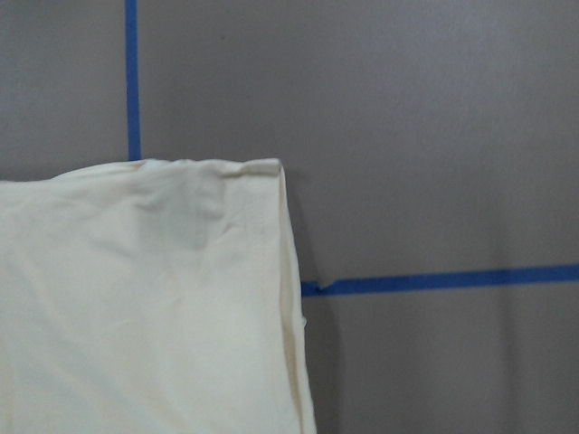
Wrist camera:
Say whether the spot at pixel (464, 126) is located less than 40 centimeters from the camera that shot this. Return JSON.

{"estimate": true}

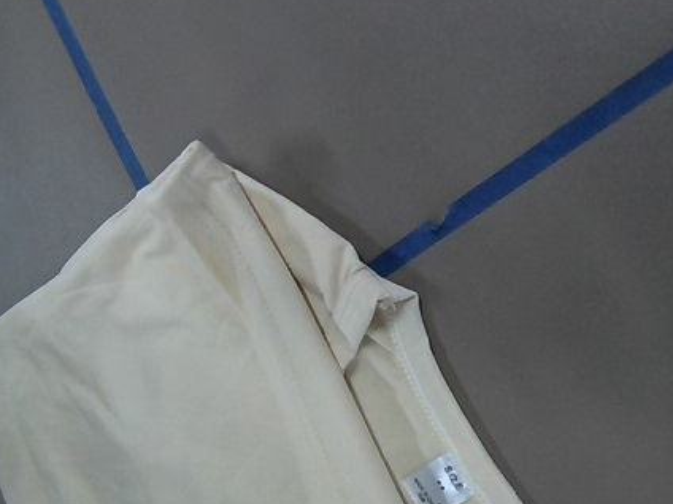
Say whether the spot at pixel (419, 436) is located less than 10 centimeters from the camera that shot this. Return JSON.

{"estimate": false}

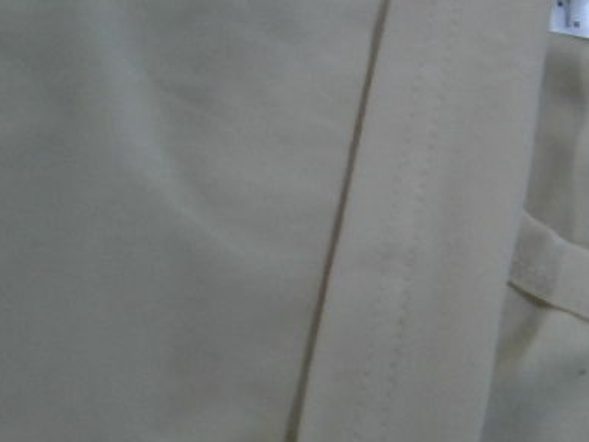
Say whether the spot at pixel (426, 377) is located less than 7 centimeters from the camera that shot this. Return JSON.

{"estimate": false}

